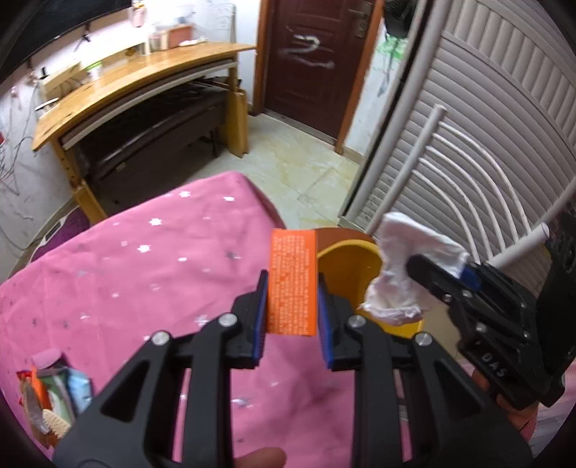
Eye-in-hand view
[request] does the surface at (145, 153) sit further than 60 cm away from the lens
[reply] Yep.
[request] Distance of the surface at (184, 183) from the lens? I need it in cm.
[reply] It's roughly 120.6 cm from the lens.
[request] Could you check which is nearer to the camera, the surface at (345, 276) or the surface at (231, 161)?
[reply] The surface at (345, 276), by the look of it.
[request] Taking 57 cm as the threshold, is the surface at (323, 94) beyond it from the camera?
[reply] Yep.
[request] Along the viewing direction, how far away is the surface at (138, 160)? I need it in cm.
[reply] The depth is 78.9 cm.
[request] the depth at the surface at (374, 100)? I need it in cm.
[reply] Somewhere near 115.1 cm.
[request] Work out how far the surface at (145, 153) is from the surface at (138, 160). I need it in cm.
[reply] Straight line: 4.7 cm.
